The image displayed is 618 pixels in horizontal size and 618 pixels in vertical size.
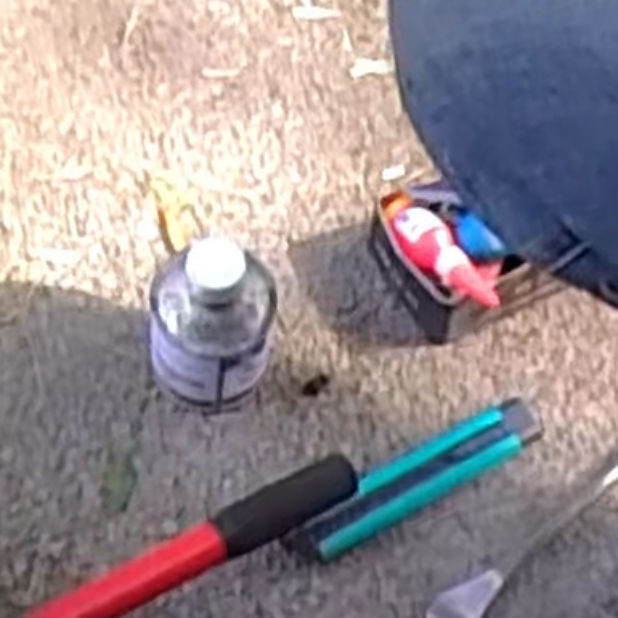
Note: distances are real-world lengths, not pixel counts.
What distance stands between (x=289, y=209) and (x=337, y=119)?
74 mm

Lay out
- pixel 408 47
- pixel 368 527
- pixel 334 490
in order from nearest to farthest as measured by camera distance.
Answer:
pixel 408 47 < pixel 334 490 < pixel 368 527

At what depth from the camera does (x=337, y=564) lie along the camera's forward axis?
2.196ft

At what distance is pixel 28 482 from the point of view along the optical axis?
0.671 metres

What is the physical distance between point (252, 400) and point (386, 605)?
13.3 centimetres

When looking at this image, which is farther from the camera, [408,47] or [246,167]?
[246,167]

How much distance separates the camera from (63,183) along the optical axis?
30.01 inches

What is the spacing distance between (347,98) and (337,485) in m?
0.312

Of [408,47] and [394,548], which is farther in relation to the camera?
[394,548]

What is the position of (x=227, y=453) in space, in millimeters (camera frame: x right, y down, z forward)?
(-45, 79, 691)

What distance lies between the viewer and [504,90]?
43.0 cm

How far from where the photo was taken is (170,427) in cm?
69.4

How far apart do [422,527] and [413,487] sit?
0.023 meters

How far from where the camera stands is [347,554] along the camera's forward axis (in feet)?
2.202

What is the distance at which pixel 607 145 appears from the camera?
0.419 metres

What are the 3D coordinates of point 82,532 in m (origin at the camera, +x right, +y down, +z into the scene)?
(-0.119, 0.118, 0.662)

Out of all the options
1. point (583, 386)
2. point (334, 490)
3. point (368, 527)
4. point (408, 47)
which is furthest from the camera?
point (583, 386)

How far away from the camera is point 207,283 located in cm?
61.8

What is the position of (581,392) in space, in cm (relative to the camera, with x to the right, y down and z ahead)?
(15.4, 4.7, 73.4)

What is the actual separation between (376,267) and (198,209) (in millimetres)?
113

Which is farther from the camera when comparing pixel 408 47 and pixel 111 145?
pixel 111 145

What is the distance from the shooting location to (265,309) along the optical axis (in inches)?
25.82

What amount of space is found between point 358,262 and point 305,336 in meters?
0.060
